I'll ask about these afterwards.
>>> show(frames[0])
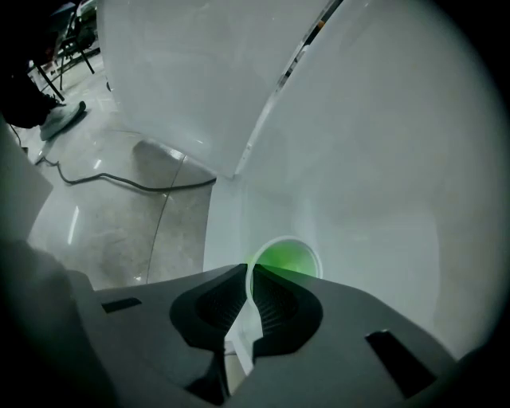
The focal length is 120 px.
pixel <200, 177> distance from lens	23.8 cm
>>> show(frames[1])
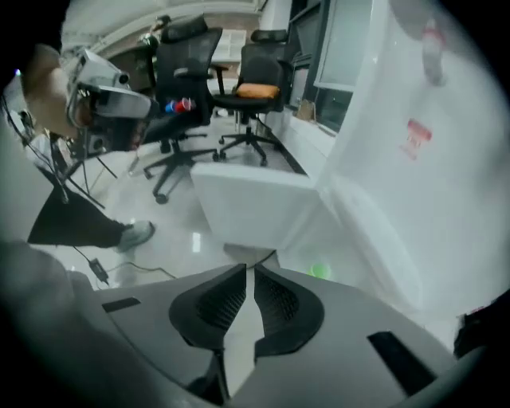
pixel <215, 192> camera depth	27.6 cm
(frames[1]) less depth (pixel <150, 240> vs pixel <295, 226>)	pixel <295, 226>
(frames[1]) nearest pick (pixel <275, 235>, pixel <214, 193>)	pixel <214, 193>
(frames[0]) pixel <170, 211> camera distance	20.0 cm
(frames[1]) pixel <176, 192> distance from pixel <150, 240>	33.2 cm
